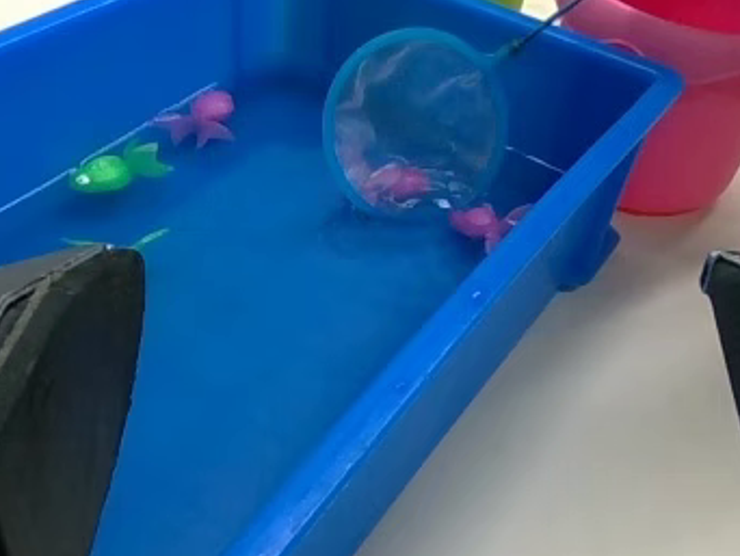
Give me the range from the camera to pixel (487, 474). Answer in inches. -> 10.2 in.
Pixel (448, 353) — depth in inches? -> 7.8 in.
Find the depth of pixel (368, 57). Answer in inches. -> 12.8 in.
Work out how far pixel (574, 63) is from the camera's viewpoint. Answer in inches. -> 12.4 in.
quick check: pixel (340, 3) or pixel (596, 360) closer to cam? -> Pixel (596, 360).
